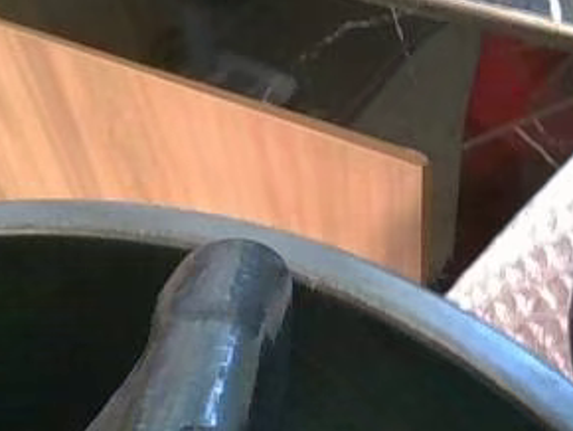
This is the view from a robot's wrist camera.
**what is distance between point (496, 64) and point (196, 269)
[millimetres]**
308

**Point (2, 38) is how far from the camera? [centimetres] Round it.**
64

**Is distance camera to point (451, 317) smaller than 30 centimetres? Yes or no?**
Yes.

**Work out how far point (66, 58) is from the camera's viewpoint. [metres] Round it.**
0.60

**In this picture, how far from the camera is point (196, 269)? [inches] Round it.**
3

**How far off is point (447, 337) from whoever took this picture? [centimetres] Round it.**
14

